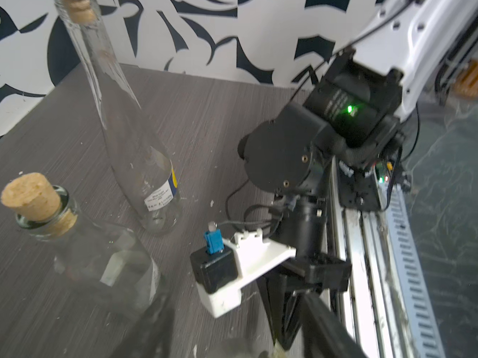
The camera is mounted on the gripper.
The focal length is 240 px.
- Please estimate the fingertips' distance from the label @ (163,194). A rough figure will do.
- About 0.25 m.
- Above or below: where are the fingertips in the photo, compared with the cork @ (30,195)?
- Below.
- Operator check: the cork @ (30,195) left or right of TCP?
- Left.
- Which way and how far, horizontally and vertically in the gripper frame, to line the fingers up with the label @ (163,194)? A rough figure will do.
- Left 0.10 m, down 0.09 m.
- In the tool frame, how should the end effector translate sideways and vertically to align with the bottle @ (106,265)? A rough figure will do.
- Left 0.10 m, down 0.06 m.
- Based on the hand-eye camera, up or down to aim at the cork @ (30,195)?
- Up.
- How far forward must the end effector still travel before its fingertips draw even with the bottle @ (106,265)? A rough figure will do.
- About 0.08 m.
